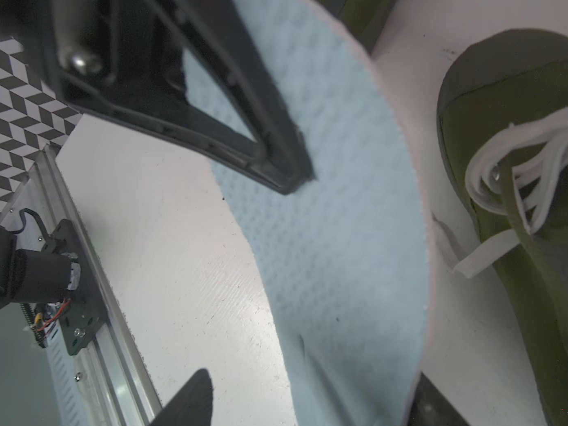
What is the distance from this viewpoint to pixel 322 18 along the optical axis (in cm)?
6.4

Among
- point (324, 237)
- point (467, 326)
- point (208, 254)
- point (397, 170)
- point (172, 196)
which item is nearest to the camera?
point (397, 170)

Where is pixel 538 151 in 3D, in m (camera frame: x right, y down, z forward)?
(0.111, -0.025, 0.124)

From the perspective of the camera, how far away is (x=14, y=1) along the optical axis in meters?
0.07

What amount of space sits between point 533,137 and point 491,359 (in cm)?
13.4

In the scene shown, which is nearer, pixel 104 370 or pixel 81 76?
pixel 81 76

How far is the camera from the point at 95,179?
0.41 m

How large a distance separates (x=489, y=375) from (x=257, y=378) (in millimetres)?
166

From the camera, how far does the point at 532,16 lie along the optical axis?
0.721ft

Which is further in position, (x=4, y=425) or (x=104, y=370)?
(x=4, y=425)

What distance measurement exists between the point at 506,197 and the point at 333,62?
0.10 metres

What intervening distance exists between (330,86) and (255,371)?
23.1 centimetres

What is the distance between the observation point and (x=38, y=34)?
7.7cm

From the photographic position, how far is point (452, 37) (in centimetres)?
24.0

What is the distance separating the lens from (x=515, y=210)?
0.12 meters

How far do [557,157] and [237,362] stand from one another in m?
0.25

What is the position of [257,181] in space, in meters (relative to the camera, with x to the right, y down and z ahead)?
(-0.009, -0.010, 0.094)

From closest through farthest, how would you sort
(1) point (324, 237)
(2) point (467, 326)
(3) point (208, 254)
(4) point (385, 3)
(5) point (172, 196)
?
(1) point (324, 237), (2) point (467, 326), (4) point (385, 3), (3) point (208, 254), (5) point (172, 196)

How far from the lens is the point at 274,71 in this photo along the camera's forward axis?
7.4 cm

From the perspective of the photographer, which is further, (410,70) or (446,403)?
(410,70)

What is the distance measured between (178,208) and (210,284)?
10.1 centimetres

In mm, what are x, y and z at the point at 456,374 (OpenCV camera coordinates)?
(112, 98, 180)

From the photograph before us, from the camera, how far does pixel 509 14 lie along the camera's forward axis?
0.746 feet
